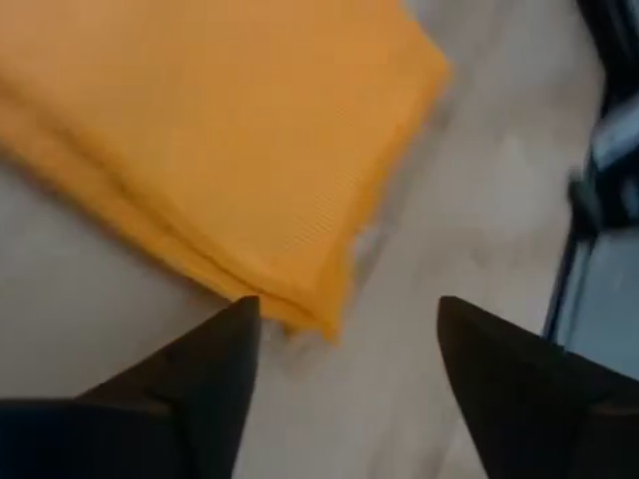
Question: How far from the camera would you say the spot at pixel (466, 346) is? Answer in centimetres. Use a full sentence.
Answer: The depth of the spot at pixel (466, 346) is 8.9 centimetres.

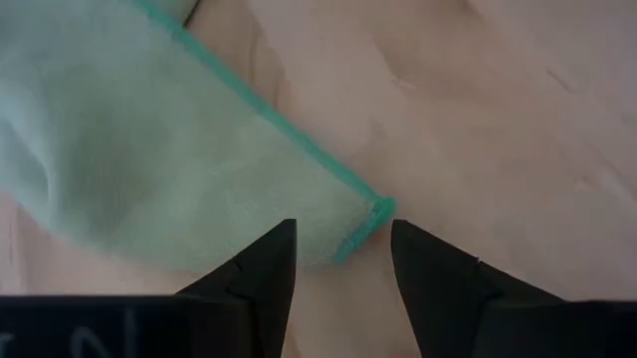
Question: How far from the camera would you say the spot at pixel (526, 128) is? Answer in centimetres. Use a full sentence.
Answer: The depth of the spot at pixel (526, 128) is 13.6 centimetres.

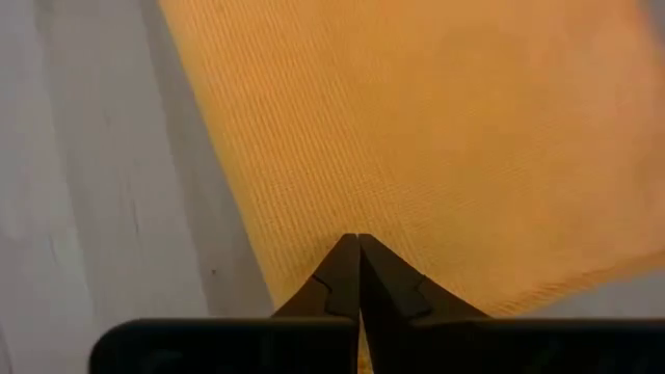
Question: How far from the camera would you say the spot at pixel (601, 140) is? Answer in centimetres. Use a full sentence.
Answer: The depth of the spot at pixel (601, 140) is 11.6 centimetres.

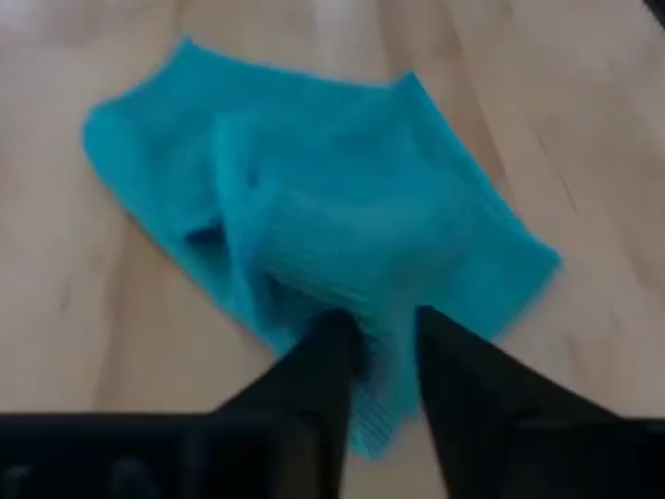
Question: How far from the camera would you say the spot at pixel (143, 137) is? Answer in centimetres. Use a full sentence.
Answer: The depth of the spot at pixel (143, 137) is 22.3 centimetres.

